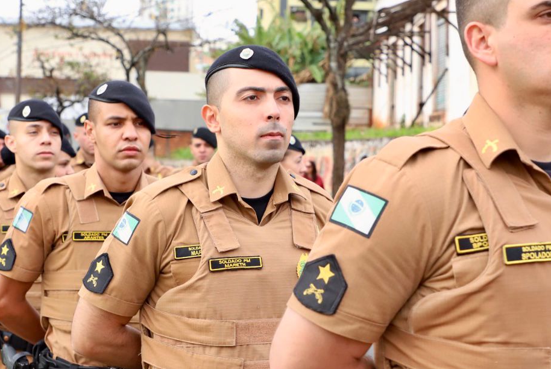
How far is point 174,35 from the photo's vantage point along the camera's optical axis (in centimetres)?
5774

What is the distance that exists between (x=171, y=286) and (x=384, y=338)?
1204 mm

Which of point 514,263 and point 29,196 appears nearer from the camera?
point 514,263

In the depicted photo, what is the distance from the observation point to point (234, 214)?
316 centimetres

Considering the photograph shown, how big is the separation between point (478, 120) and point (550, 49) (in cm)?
23

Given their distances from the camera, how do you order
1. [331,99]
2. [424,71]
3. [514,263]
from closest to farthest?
[514,263], [331,99], [424,71]

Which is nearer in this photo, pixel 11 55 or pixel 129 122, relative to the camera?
pixel 129 122

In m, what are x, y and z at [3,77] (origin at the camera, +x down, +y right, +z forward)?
(-6.84, -17.43, 55.35)

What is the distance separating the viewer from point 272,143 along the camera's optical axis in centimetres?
324

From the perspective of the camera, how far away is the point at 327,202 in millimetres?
3474

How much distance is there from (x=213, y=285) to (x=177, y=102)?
121 feet

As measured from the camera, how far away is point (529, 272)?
5.94 feet

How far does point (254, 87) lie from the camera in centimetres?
329

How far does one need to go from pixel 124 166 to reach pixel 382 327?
237 centimetres

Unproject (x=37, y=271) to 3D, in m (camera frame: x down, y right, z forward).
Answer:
(0.40, -1.10, 3.96)

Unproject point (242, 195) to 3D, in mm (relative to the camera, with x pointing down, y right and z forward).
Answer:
(41, -126, 3214)

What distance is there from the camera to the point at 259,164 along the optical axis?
3.23m

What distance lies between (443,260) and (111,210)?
2.47m

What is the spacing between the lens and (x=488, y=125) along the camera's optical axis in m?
1.98

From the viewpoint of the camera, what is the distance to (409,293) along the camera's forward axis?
6.22ft

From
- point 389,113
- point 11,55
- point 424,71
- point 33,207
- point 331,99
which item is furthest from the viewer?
point 11,55

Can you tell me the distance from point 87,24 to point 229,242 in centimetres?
3294
